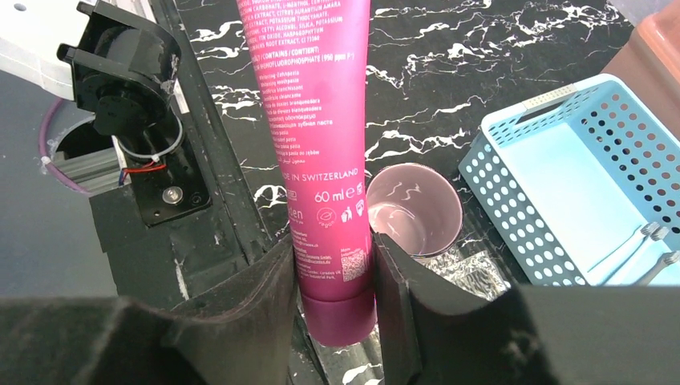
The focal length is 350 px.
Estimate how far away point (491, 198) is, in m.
0.38
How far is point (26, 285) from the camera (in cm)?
31.4
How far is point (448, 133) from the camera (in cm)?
44.6
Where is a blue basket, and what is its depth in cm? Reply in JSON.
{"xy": [570, 166], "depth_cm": 44.4}
